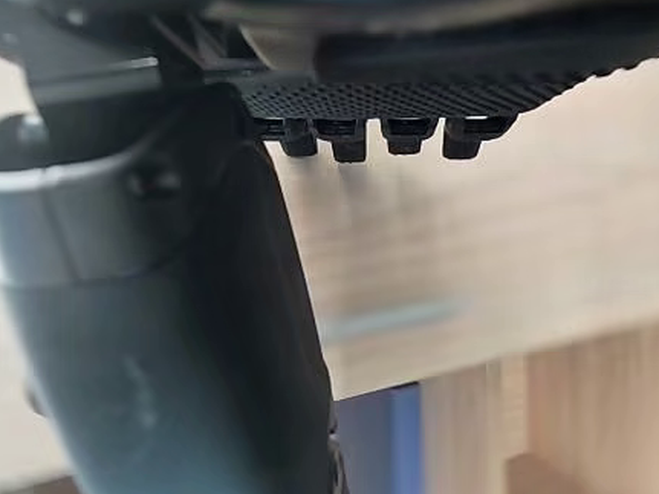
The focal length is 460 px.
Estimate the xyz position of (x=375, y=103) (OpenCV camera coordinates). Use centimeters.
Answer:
(0.8, -2.4, 7.7)

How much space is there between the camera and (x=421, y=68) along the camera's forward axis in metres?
0.062

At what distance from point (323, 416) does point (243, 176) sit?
0.127 ft

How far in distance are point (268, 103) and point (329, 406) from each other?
0.166 feet

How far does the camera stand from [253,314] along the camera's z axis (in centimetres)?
5.9

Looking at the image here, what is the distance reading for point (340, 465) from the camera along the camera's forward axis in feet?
0.274

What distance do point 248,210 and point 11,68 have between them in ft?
0.608

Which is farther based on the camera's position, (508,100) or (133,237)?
(508,100)

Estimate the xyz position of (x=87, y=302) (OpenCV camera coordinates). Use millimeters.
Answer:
(-25, 6, 52)

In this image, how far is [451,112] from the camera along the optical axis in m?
0.080

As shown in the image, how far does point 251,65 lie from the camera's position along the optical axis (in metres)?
0.063

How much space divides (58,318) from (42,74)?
0.025 m

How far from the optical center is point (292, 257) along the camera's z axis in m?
0.067

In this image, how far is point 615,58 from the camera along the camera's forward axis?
0.188 feet

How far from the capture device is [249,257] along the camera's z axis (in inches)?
2.30

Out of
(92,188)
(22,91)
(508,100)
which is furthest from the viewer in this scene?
(22,91)

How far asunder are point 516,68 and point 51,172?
55 millimetres

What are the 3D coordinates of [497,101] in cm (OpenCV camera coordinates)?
(2.7, -2.3, 7.2)

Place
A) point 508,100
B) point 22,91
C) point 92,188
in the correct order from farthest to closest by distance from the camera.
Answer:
point 22,91 > point 508,100 > point 92,188

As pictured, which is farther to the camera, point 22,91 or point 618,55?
point 22,91

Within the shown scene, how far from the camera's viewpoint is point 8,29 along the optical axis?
5.2 centimetres
